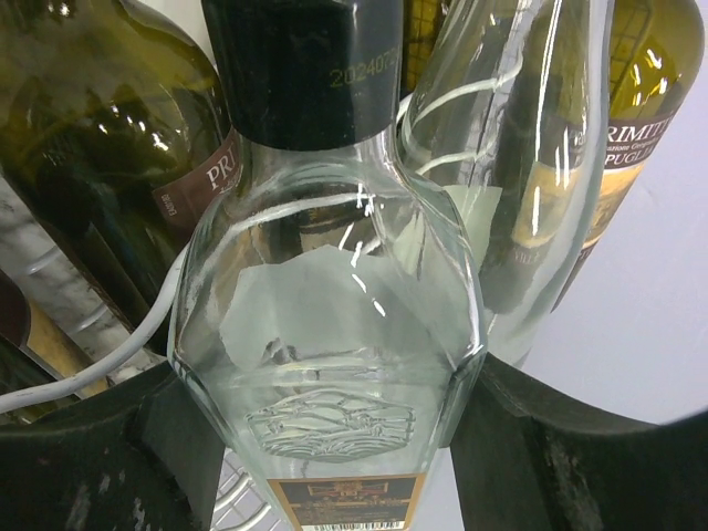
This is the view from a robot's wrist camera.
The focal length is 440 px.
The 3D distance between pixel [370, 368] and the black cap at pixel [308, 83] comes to 5.5 cm.
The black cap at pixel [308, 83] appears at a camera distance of 6.8 cm.
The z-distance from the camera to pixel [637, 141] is 18.6 cm.
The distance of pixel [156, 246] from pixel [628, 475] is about 14.1 cm.
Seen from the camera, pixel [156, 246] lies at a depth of 14.5 cm.
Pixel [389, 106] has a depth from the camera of 7.9 cm.
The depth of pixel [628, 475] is 4.5 cm.
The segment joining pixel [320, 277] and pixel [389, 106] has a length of 3.5 cm.
